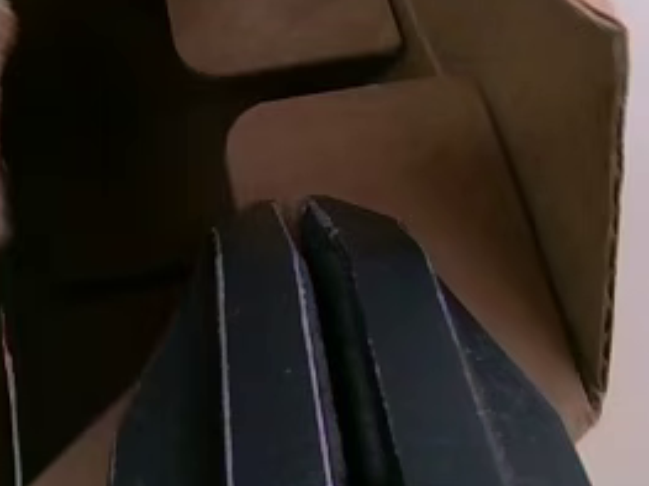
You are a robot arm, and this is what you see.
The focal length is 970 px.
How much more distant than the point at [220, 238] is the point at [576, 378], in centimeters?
About 2.4 centimeters.
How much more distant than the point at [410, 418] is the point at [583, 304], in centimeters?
About 4.1 centimeters.
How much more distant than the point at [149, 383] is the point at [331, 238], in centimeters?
About 2.1 centimeters.
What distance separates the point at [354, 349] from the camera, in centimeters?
6.9 centimeters, roughly.
